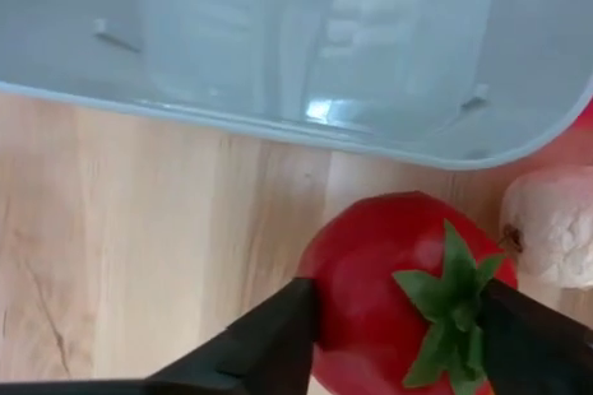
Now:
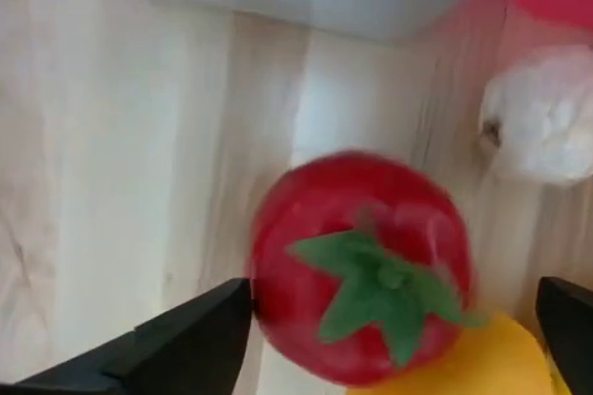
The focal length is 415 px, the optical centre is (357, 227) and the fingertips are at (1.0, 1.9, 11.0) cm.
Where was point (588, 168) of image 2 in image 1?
out of view
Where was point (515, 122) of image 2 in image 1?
[536, 234]
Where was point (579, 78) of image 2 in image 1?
out of view
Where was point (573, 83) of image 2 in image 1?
[591, 201]
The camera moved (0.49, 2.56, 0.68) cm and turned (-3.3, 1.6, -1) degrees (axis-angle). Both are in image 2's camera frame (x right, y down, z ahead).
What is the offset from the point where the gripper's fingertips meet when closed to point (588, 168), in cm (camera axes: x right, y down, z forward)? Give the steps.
Same point in image 1: out of view, so can't triangulate
Depth: about 11.7 cm
Right of the camera = (x - centre x) * depth / focal length = (588 - 357) * 11.7 / 415 = 6.5 cm
Down from the camera = (y - centre y) * depth / focal length = (168 - 227) * 11.7 / 415 = -1.7 cm
Offset = (right, down, depth) - fingertips = (6.5, -1.7, 11.7) - (1.0, 1.9, 11.0) = (5.5, -3.6, 0.7) cm
Is that point where the fingertips would close? no
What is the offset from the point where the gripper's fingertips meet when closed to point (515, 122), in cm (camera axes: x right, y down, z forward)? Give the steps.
Same point in image 1: (536, 234)
Lens distortion: small
Corrected for the turn = (536, 234) rotated by (3.3, -1.6, 1) degrees = (523, 213)
Parallax in y = 213 - 122 = 91 px
Pixels from centre = 213 - 227 = -14 px
Depth = (focal length * move down - pixels from centre * move ahead) / parallax = (415 * 2.56 - (-14) * 0.68) / 91 = (1062.4 - (-9.52)) / 91 = 1071.92 / 91 = 11.8 cm
Right of the camera = (x - centre x) * depth / focal length = (515 - 357) * 11.8 / 415 = 4.5 cm
Down from the camera = (y - centre y) * depth / focal length = (122 - 227) * 11.8 / 415 = -3.0 cm
Offset = (right, down, depth) - fingertips = (4.5, -3.0, 11.8) - (1.0, 1.9, 11.0) = (3.5, -4.9, 0.8) cm
Is that point where the fingertips would close? no
